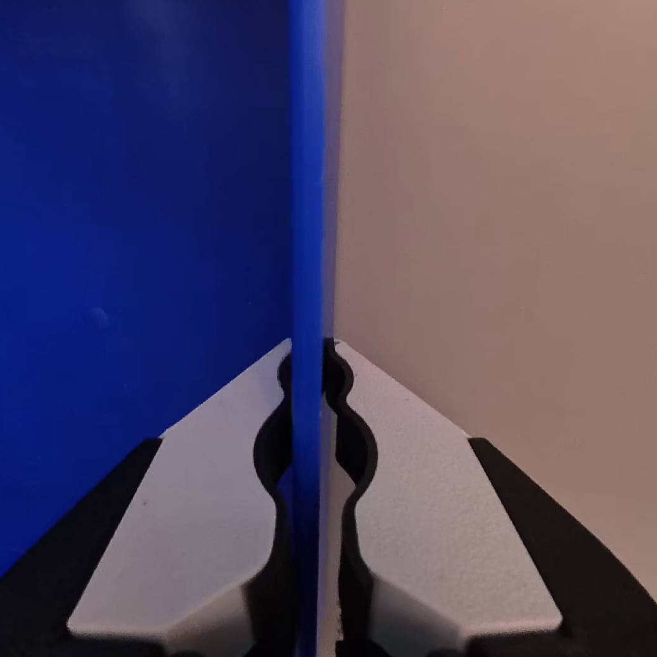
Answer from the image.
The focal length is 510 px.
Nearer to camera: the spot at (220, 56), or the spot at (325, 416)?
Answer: Measured from the camera, the closer of the spot at (220, 56) and the spot at (325, 416) is the spot at (325, 416).
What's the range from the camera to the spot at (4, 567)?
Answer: The distance between the lens and the spot at (4, 567) is 22.9 cm.
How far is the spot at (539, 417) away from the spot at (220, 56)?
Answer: The estimated distance from the spot at (220, 56) to the spot at (539, 417) is 16.0 cm.
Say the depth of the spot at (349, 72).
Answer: Relative to the camera, the spot at (349, 72) sits at a depth of 16.5 cm.
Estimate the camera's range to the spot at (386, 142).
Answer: Seen from the camera, the spot at (386, 142) lies at a depth of 16.8 cm.
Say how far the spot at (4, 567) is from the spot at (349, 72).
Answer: Taking depth into account, the spot at (4, 567) and the spot at (349, 72) are 25.9 cm apart.
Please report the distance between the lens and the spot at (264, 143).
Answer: Measured from the camera, the spot at (264, 143) is 16.8 cm away.
